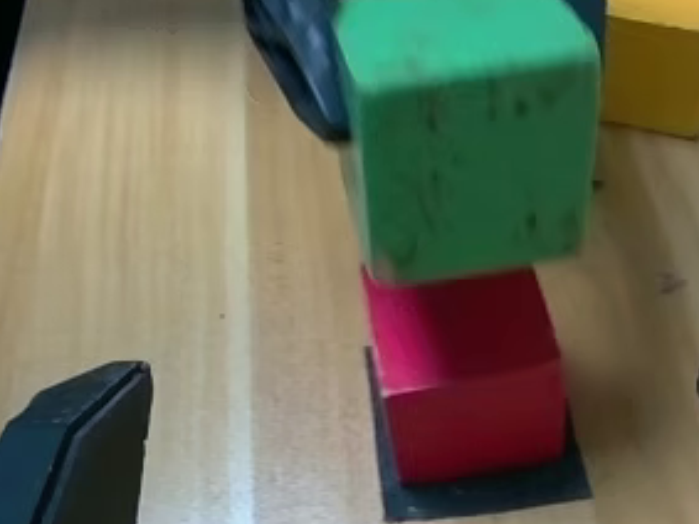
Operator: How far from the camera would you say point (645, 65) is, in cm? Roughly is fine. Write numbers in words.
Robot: Twenty-nine centimetres.
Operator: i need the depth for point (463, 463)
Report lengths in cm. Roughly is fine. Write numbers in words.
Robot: Twenty-three centimetres.
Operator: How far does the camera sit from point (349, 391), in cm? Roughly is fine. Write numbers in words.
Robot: Twenty-five centimetres.
